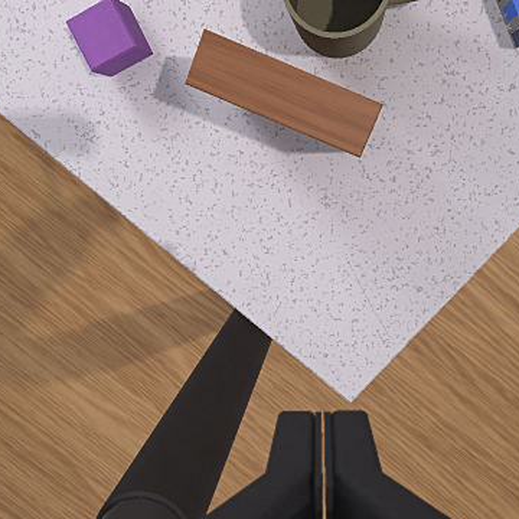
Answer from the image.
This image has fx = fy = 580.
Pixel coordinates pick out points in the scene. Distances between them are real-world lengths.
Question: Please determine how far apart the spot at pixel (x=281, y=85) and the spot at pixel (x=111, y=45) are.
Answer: 0.167 m

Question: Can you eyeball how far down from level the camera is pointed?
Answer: 75°

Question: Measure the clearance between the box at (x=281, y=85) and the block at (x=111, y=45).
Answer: 0.068 m

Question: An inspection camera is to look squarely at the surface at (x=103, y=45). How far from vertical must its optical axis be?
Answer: 0°

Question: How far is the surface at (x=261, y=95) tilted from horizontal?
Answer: 0°

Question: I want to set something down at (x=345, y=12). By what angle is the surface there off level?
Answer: 0°

